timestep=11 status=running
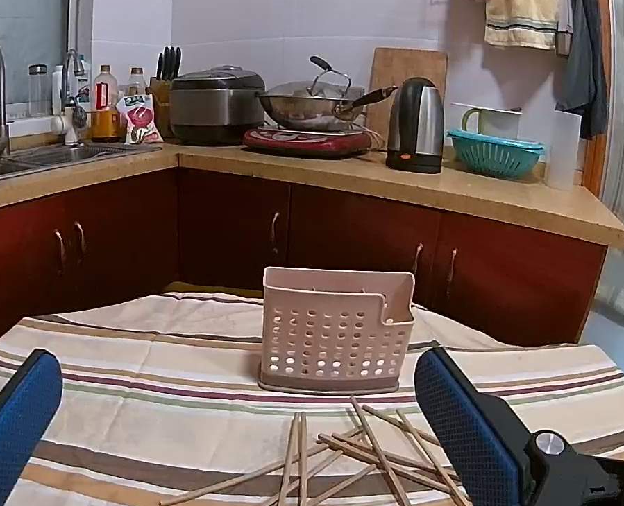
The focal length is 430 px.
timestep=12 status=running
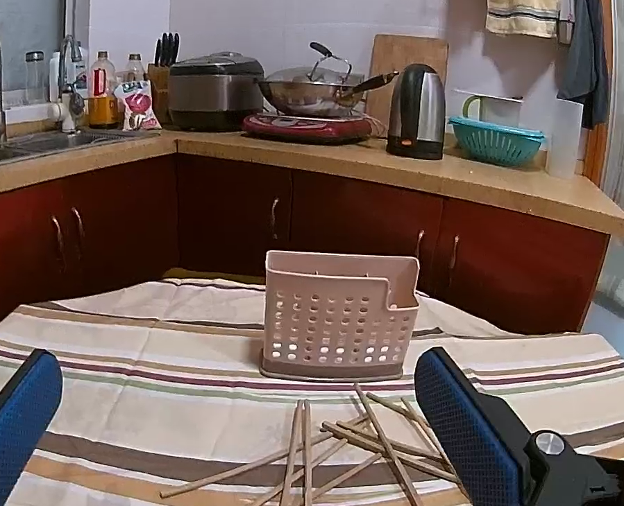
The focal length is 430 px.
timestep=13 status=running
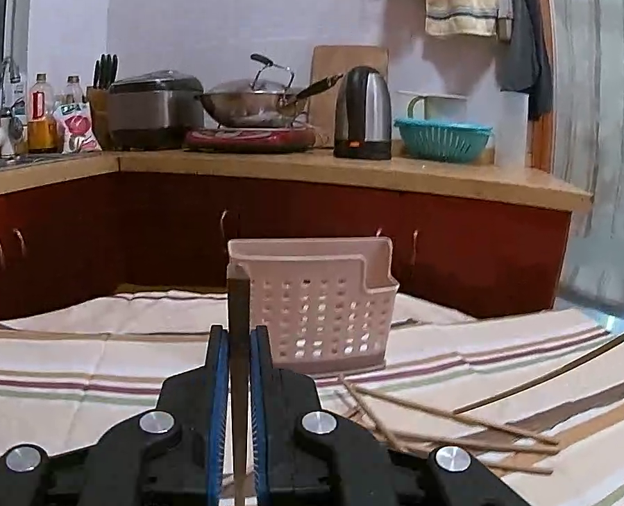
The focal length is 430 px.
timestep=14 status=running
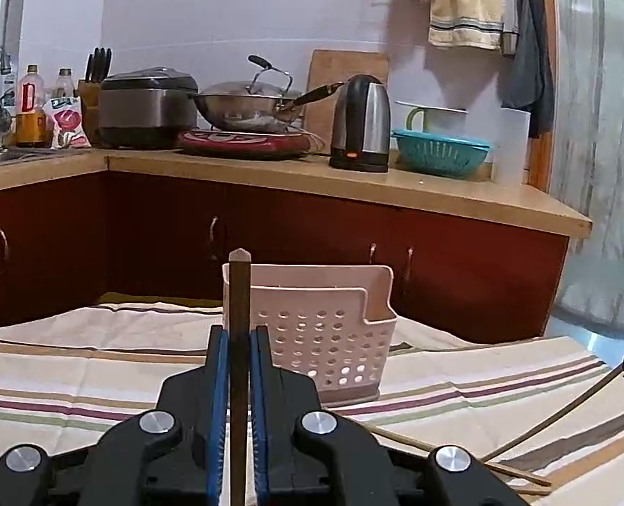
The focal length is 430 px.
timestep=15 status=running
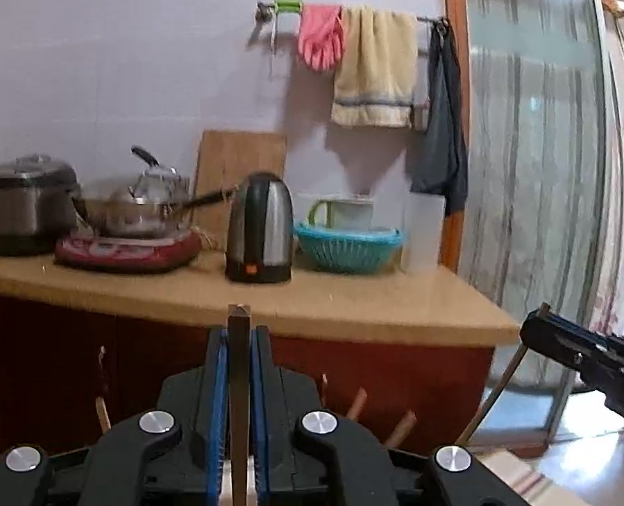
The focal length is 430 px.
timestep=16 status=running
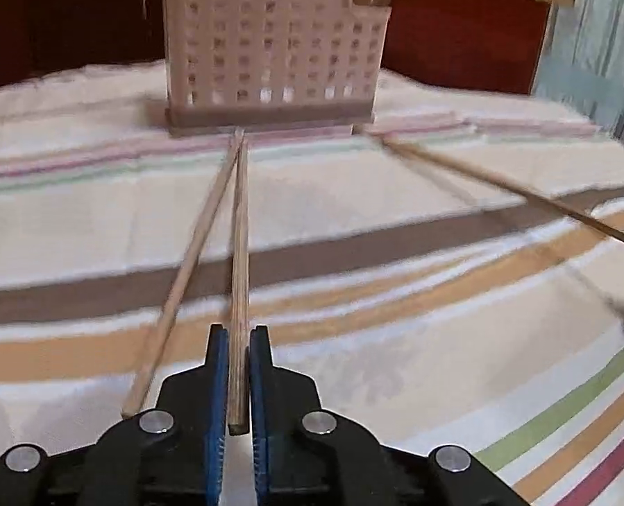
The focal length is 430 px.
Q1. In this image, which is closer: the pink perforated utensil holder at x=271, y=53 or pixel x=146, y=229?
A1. Pixel x=146, y=229

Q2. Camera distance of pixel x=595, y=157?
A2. 42.8 cm

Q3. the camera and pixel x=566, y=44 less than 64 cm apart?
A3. No

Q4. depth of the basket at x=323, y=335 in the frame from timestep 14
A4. 42.0 cm

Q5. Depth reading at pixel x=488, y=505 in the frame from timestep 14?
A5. 5.4 cm

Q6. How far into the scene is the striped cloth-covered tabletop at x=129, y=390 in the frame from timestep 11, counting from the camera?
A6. 47.9 cm

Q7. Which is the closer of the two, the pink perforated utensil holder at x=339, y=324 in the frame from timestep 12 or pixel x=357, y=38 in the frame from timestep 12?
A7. The pink perforated utensil holder at x=339, y=324 in the frame from timestep 12

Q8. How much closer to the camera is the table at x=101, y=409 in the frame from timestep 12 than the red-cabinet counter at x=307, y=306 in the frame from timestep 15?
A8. 37.9 cm

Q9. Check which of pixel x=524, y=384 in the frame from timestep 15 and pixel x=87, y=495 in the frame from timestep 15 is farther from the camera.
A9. Pixel x=524, y=384 in the frame from timestep 15

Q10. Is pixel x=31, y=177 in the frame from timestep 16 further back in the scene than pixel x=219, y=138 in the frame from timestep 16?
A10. No

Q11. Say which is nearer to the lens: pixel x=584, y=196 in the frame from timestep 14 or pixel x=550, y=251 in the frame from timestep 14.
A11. Pixel x=550, y=251 in the frame from timestep 14

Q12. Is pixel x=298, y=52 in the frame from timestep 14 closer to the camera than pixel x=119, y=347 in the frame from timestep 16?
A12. No

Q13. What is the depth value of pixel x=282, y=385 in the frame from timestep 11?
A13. 52.2 cm

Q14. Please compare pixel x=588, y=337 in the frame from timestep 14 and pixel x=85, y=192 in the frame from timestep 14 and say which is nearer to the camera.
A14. Pixel x=85, y=192 in the frame from timestep 14

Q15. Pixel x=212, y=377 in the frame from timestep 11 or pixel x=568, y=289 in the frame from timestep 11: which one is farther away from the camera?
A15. Pixel x=568, y=289 in the frame from timestep 11

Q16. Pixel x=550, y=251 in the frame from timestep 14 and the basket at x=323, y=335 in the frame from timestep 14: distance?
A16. 59.6 cm

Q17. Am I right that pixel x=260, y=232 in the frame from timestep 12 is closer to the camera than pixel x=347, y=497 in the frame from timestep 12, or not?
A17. No

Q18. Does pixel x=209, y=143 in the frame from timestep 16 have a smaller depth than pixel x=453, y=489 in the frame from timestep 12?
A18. Yes

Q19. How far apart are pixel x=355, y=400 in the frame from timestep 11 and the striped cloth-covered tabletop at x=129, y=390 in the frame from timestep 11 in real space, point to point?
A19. 28.2 cm

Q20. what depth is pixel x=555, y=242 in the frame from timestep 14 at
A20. 76.6 cm

